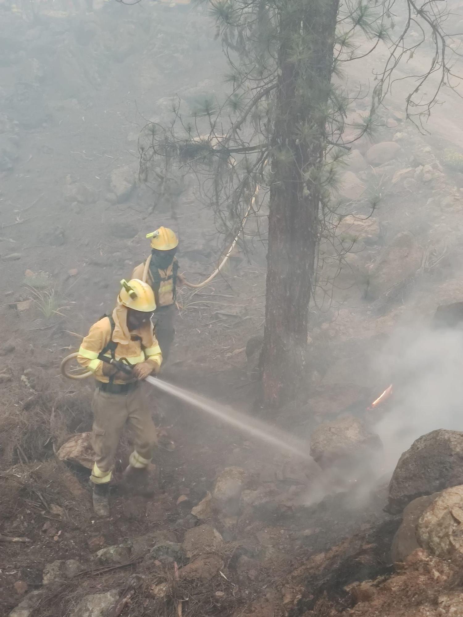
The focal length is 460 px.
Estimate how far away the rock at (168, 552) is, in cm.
340.8
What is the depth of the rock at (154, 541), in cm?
375.8
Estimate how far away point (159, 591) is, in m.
2.902
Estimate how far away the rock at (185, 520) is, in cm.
411.3
